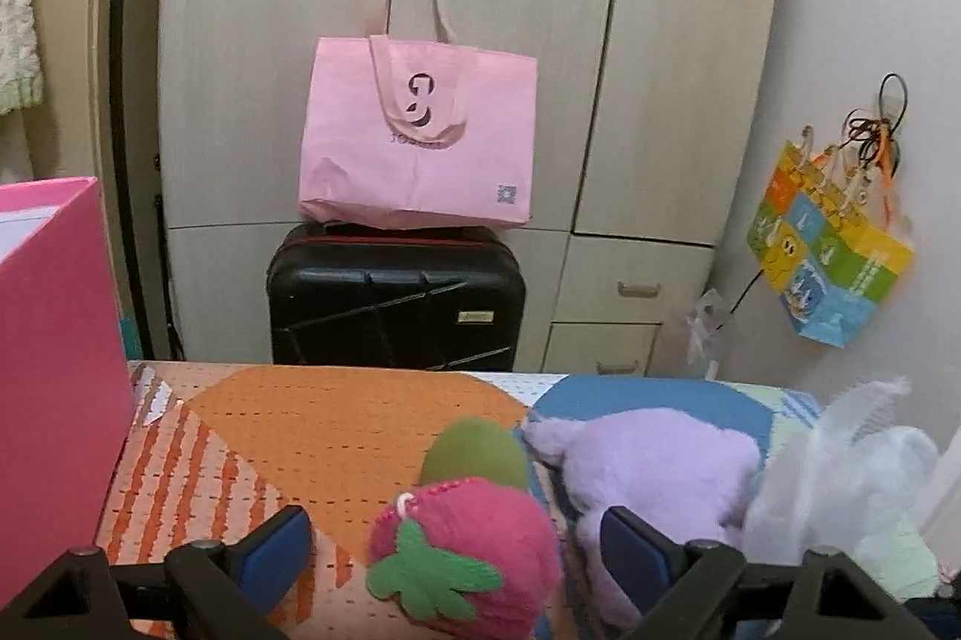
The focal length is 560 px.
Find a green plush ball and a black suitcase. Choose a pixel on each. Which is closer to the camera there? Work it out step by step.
Green plush ball: at (480, 454), depth ≈ 18.6 cm
Black suitcase: at (398, 298), depth ≈ 71.9 cm
Compare the depths: 18.6 < 71.9
Answer: green plush ball
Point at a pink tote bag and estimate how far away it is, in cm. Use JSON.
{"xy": [420, 128], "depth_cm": 69.4}
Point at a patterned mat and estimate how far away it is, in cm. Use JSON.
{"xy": [313, 425], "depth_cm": 24.2}
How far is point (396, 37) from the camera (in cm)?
70.8
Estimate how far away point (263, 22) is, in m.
0.655
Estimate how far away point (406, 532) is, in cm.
15.1
